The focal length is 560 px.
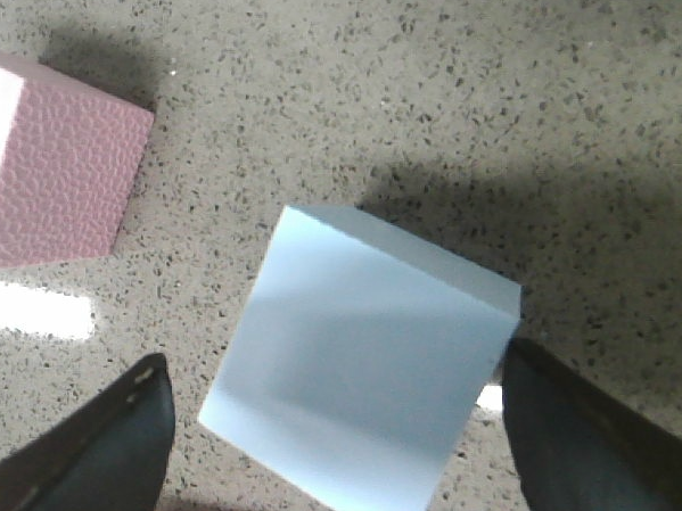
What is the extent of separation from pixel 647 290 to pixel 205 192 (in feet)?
0.491

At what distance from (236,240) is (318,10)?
0.281ft

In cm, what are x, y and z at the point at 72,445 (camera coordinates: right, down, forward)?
(-3.8, 2.7, 8.0)

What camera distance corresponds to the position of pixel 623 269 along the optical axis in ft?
0.552

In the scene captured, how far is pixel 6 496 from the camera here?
0.068 meters

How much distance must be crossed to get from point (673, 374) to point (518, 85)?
0.316 feet

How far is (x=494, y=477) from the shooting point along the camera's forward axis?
0.603 feet

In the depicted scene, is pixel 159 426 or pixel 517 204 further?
pixel 517 204

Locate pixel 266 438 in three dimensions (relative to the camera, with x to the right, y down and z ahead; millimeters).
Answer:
(-18, 44, 137)

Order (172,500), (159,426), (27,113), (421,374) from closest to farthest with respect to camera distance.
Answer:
(159,426) < (421,374) < (27,113) < (172,500)

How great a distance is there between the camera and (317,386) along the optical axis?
13.2cm

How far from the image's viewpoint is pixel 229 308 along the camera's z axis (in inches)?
8.20

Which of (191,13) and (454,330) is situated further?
(191,13)

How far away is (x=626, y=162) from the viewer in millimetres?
166

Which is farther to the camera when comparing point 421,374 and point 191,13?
point 191,13

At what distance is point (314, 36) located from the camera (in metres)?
0.191

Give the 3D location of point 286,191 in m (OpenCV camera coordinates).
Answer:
(-0.019, -0.023, 0.198)

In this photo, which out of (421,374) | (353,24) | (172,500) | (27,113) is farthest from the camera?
(172,500)

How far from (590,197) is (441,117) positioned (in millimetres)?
51

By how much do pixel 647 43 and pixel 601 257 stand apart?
63 millimetres

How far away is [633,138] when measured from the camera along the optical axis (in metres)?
0.165

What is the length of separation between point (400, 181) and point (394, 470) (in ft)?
0.305

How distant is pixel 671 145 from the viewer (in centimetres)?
16.2
